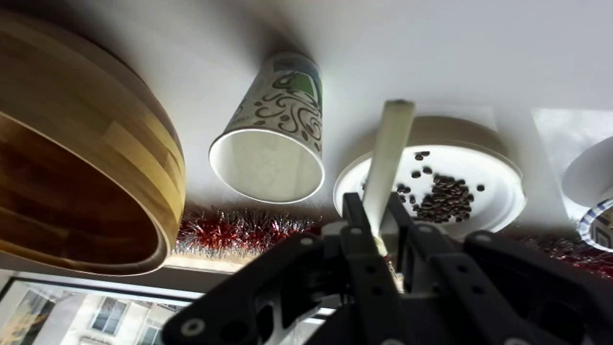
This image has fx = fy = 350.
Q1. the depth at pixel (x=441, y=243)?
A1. About 12.0 cm.

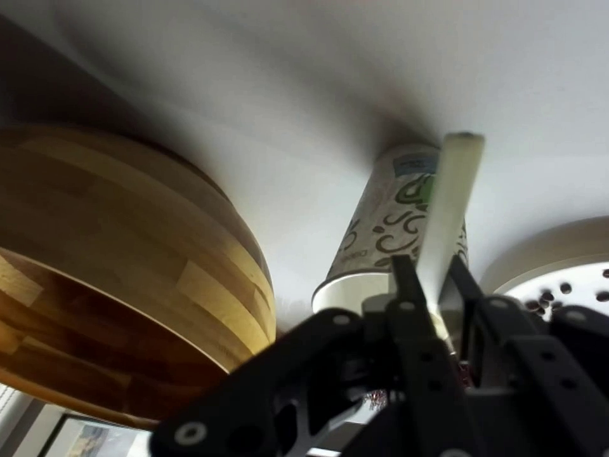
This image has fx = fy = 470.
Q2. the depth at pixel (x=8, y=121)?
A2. About 39.1 cm.

